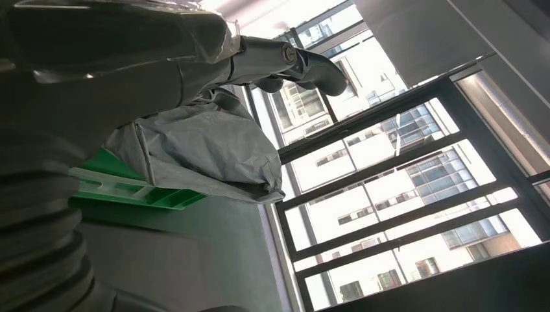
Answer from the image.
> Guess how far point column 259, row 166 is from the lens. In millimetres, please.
The depth is 233 millimetres.
